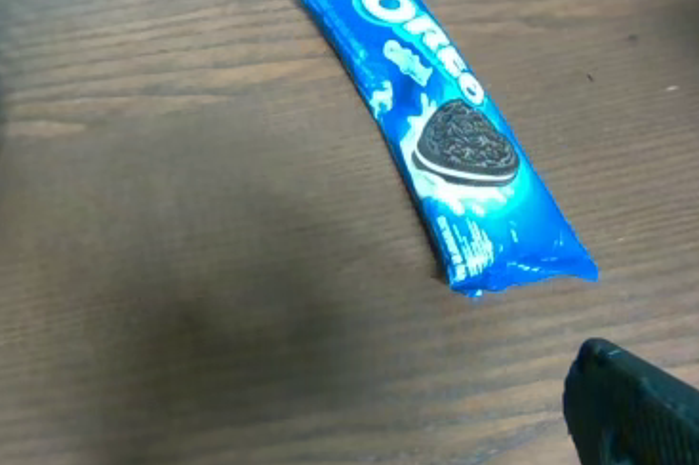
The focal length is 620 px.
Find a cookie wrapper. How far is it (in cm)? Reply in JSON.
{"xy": [505, 244], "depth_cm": 24.1}
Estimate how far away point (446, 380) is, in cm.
23.7
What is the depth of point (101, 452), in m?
0.23
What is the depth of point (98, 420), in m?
0.24
